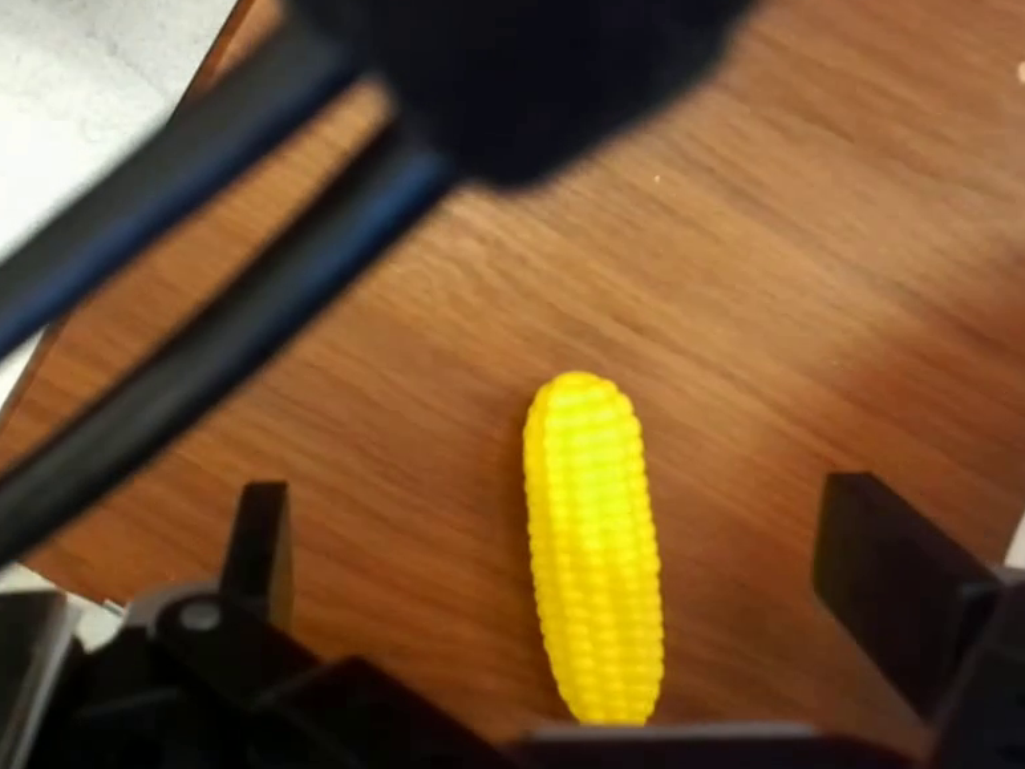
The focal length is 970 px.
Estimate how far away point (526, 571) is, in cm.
25.3
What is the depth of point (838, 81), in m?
0.258
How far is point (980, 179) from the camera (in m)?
0.258
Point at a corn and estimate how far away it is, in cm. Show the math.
Location: (595, 546)
Edges: (530, 553), (657, 544)
Apparent span = √((657 − 530)² + (553 − 544)²) = 127 px
Real span ≈ 3.0 cm
Depth = focal length × real span / apparent span = 970 × 3.0 / 127 = 22.9 cm
